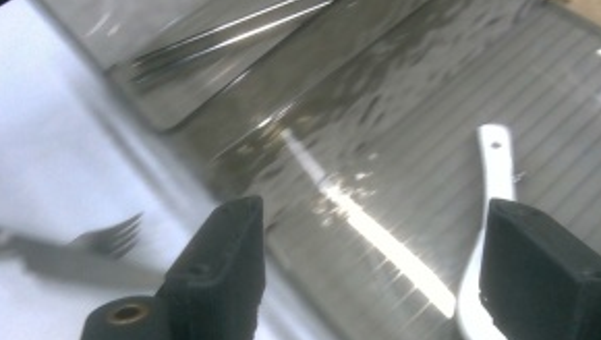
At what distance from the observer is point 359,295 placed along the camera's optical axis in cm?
22.5

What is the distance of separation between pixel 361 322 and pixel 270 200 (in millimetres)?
87

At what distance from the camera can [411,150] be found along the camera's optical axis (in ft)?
0.852

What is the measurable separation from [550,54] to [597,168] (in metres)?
0.082

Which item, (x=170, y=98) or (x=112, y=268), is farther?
(x=170, y=98)

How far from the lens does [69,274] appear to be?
264 mm

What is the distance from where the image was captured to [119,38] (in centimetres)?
32.9

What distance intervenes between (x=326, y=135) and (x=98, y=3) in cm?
17.1

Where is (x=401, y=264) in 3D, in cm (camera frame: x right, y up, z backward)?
(5.2, -4.9, -22.9)

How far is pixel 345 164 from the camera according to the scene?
263mm

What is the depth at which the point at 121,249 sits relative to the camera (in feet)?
0.870

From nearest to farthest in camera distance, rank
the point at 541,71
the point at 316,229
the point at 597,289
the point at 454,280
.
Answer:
the point at 597,289, the point at 454,280, the point at 316,229, the point at 541,71

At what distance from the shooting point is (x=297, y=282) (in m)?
0.235

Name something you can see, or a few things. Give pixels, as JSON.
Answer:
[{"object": "spoon", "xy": [481, 326]}]

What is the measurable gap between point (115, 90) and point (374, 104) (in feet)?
0.589

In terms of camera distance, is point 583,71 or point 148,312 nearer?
point 148,312

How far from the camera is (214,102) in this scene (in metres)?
0.208

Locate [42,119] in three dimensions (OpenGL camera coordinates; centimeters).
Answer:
(-17.8, 3.5, -32.8)
